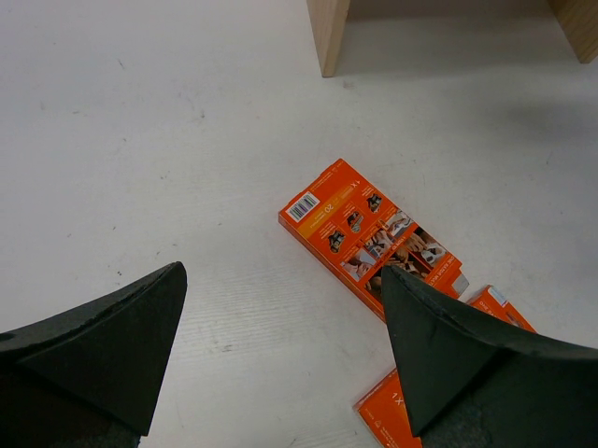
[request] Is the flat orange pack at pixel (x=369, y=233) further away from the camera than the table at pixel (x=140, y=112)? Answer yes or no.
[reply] no
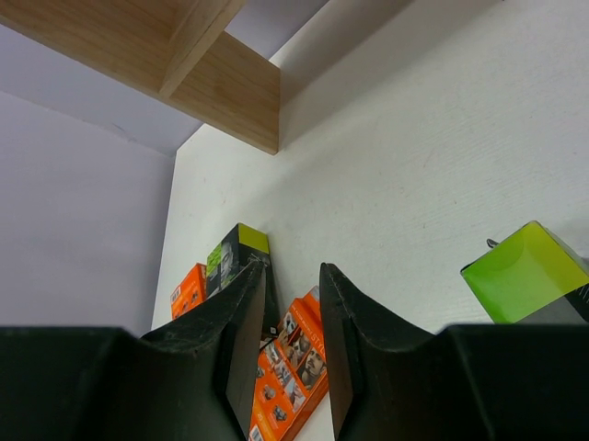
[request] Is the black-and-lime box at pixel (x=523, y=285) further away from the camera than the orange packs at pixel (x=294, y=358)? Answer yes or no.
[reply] no
